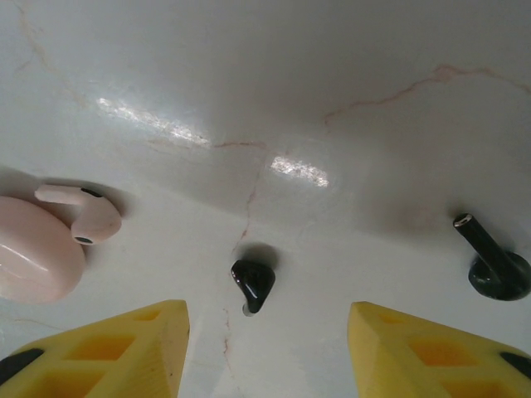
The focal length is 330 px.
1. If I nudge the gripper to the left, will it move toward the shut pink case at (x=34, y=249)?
Yes.
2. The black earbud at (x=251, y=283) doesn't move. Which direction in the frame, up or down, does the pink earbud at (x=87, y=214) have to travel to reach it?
Down.
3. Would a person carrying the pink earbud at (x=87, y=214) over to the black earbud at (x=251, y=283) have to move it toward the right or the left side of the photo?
Right.
